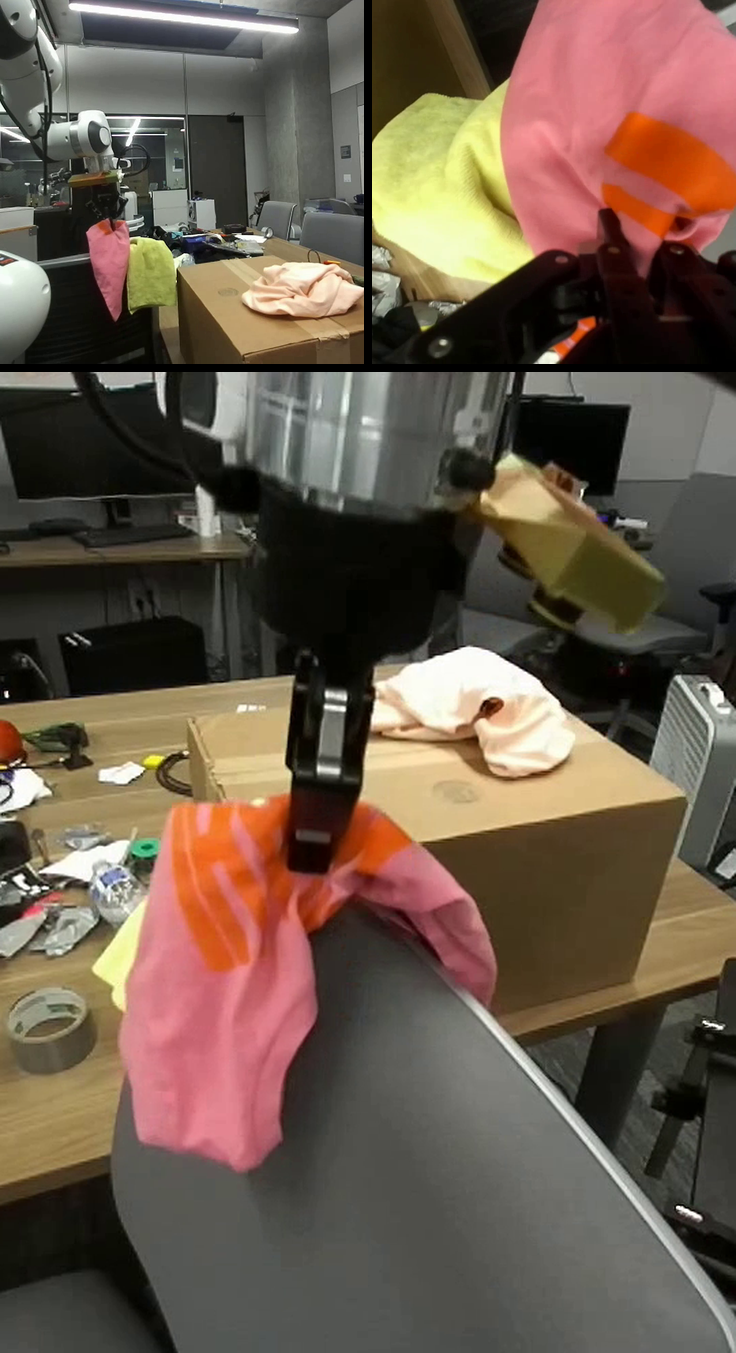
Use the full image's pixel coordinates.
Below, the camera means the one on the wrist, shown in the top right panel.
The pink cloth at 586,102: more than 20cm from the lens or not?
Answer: no
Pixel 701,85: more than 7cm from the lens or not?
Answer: yes
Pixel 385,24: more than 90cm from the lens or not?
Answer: no
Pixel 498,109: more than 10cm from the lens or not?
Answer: yes
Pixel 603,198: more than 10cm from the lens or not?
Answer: yes
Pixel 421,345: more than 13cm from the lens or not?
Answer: no
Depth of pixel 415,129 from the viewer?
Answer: 29.2cm
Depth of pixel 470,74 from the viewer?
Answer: 54.5cm
